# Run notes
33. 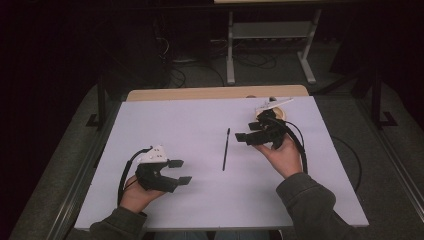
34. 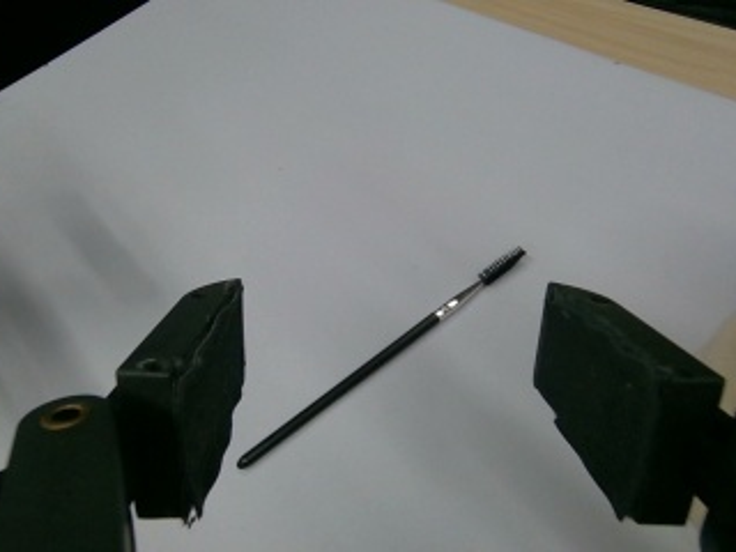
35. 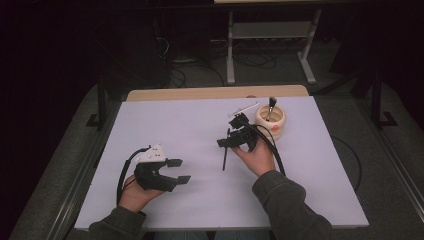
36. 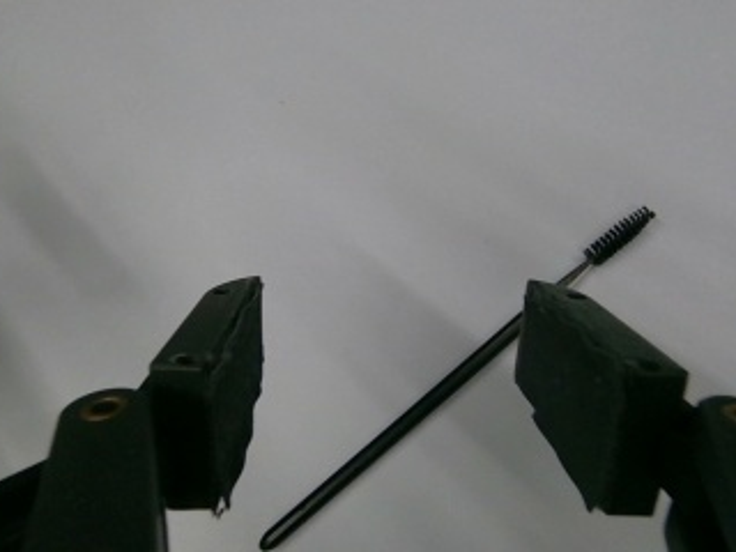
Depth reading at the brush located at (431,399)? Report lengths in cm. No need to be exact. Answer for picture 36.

It's roughly 17 centimeters from the lens.

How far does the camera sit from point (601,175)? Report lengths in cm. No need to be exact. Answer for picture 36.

It's 19 centimeters away.

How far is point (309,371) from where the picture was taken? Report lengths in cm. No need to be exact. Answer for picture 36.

Maybe 18 centimeters.

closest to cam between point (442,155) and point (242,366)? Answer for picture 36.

It's point (242,366).

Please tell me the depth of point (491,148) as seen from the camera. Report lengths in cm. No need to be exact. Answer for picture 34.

Estimated at 30 centimeters.

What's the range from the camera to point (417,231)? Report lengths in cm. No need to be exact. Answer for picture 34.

About 28 centimeters from the camera.

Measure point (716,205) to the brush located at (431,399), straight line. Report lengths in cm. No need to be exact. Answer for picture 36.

Looks like 12 centimeters.

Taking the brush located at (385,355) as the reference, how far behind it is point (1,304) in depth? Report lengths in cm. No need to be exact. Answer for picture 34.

6 centimeters more distance.

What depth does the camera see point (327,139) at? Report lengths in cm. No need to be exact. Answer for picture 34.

It's about 33 centimeters away.

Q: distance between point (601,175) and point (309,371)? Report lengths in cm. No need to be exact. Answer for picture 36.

Roughly 13 centimeters.

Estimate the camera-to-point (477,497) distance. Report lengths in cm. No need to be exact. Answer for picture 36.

It's roughly 16 centimeters from the lens.

